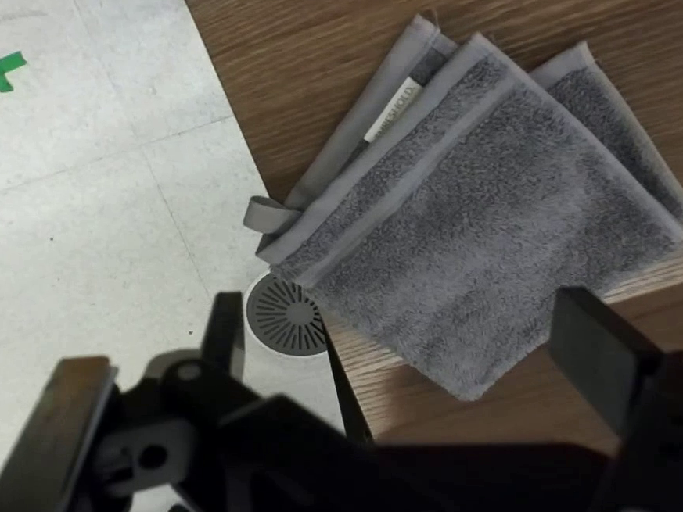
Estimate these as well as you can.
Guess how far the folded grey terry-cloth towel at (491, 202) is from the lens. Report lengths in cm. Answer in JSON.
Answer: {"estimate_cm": 34.2}
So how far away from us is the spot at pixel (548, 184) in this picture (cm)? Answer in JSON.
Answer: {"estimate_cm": 32.7}
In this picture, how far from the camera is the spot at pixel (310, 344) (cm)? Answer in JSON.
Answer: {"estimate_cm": 134.6}
